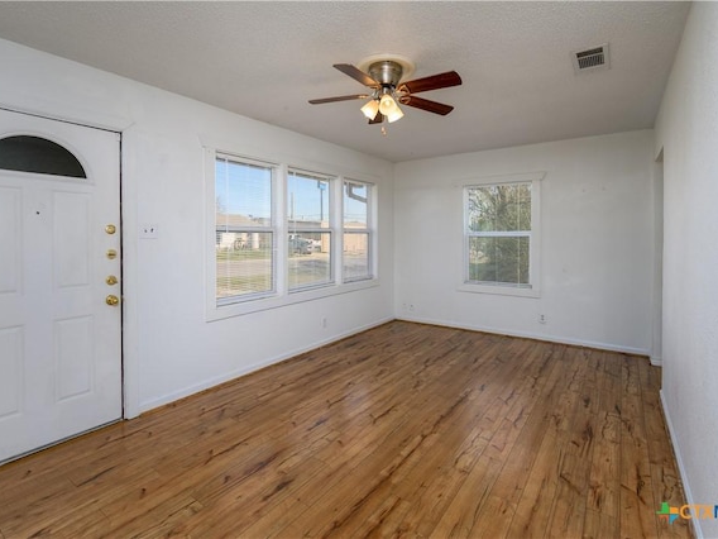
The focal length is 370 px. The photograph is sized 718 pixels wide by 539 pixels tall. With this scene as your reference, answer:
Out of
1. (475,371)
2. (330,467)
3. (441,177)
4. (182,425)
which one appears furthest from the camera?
(441,177)

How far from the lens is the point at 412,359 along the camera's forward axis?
167 inches

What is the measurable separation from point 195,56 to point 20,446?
2.81 metres

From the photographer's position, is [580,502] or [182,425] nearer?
[580,502]

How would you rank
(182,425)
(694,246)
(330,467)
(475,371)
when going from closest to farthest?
1. (694,246)
2. (330,467)
3. (182,425)
4. (475,371)

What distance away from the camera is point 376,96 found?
2.57m

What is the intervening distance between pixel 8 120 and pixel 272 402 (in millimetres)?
2672

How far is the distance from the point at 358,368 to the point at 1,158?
327 centimetres

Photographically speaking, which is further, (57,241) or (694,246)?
(57,241)

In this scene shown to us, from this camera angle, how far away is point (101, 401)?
279 cm

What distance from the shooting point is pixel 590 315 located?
4637 millimetres

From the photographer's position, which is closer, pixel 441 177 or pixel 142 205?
pixel 142 205

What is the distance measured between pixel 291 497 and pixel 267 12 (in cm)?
265

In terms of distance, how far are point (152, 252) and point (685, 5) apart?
3.81 metres

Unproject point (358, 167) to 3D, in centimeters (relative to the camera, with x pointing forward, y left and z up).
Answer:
(532, 1, 146)

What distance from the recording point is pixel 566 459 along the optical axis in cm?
233

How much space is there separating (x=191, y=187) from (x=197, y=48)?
1224mm

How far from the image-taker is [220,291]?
3.66m

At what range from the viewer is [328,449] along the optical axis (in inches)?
97.1

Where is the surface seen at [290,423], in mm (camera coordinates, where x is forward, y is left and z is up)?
(2812, 521, -1166)

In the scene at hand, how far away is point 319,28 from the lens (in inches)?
85.9

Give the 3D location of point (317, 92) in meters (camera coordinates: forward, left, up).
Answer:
(3.14, 0.35, 1.49)

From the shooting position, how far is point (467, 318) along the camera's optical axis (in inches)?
220
